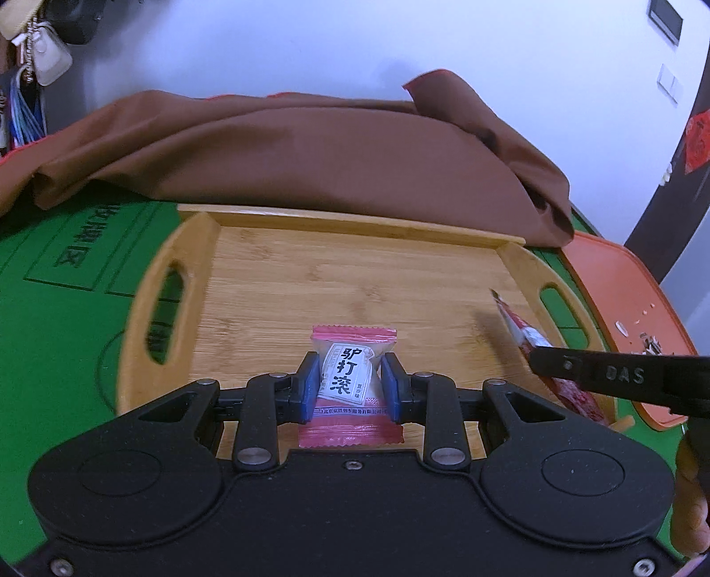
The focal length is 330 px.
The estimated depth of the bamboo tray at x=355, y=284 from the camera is 266 millimeters.
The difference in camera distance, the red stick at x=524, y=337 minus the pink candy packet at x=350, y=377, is 75 millimeters.
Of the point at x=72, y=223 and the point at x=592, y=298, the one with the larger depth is the point at x=592, y=298.
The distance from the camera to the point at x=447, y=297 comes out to 279 millimeters.
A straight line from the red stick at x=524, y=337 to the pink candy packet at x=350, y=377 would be 142 millimeters long.
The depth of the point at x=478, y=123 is 487 millimeters.
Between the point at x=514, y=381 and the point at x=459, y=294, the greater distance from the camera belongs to the point at x=459, y=294.
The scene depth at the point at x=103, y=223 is 269 millimeters.
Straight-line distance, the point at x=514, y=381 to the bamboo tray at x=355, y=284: 149 millimeters.
